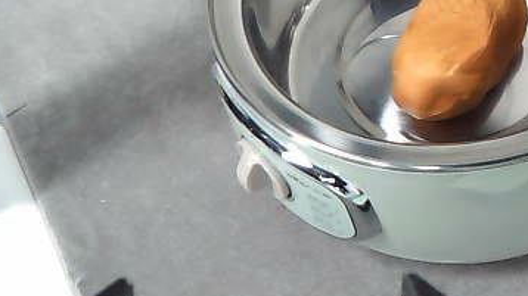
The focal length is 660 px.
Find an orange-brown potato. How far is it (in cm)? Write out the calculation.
Location: (463, 37)
Endpoints: (413, 18), (507, 70)
Apparent span = √((507 - 413)² + (70 - 18)²) = 107 px
True span ≈ 5.6 cm
Depth = focal length · true span / apparent span = 660 · 5.6 / 107 = 34.5 cm
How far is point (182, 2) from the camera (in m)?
0.537
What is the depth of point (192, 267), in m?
0.426
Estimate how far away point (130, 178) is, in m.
0.471
